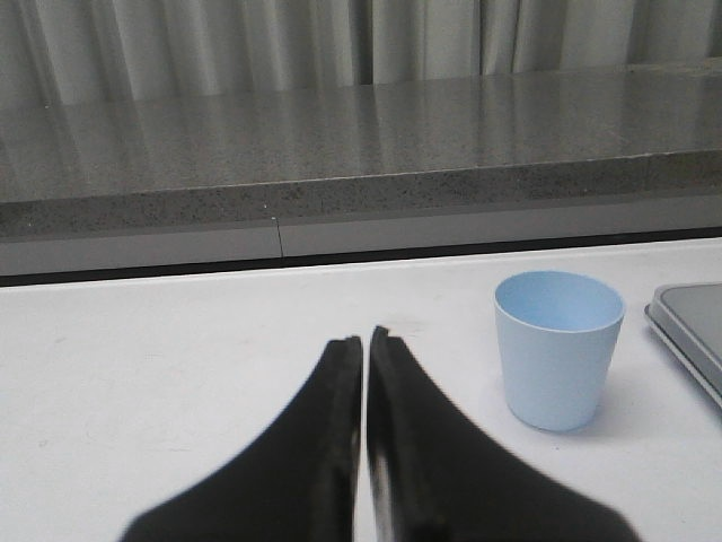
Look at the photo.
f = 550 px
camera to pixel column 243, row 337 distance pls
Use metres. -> About 0.472 metres.
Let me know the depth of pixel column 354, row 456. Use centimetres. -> About 9.2 centimetres.
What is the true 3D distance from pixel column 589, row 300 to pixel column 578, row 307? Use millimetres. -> About 10 millimetres.
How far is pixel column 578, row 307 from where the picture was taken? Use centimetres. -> About 37.2 centimetres.
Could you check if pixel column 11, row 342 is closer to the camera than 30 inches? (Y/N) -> Y.
